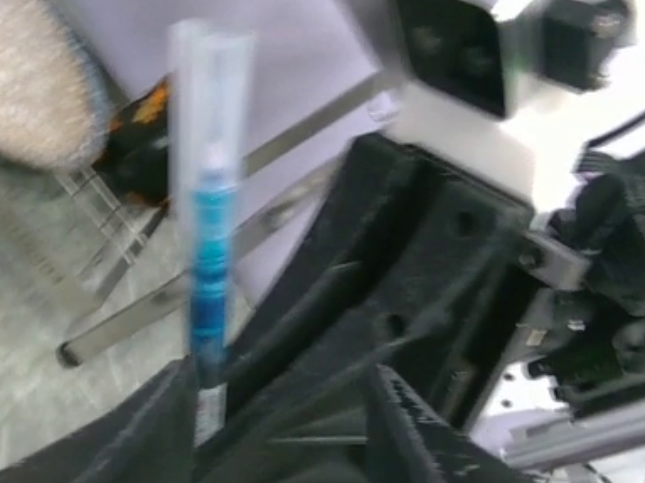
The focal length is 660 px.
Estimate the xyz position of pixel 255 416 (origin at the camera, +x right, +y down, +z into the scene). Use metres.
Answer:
(-0.017, 0.045, 0.166)

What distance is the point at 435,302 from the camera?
0.567 ft

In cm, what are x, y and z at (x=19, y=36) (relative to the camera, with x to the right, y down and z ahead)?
(-27.9, -18.8, 61.4)

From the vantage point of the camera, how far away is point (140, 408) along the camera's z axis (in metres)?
0.109

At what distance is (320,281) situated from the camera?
0.618 ft

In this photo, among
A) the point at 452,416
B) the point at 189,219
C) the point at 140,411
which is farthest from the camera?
the point at 452,416

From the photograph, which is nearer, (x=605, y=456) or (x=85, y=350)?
(x=85, y=350)

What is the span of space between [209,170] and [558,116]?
0.361ft

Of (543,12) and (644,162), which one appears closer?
(543,12)

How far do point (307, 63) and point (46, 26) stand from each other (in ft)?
0.934

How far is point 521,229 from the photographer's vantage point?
18.0cm

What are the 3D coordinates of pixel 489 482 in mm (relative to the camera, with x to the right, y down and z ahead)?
(21, 30, 79)

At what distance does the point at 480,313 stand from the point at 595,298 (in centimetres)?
11.0

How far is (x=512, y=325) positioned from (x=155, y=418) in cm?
12.1

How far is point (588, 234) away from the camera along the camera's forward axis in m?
0.238

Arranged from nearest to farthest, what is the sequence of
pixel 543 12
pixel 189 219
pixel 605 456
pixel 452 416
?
pixel 189 219 < pixel 543 12 < pixel 452 416 < pixel 605 456

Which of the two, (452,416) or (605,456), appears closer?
(452,416)

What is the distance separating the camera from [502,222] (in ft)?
0.568

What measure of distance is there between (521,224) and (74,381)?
46.0 centimetres

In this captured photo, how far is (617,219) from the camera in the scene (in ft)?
0.767

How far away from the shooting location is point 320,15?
0.769m

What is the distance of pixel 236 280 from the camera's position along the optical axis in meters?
0.841

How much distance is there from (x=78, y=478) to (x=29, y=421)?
0.461m
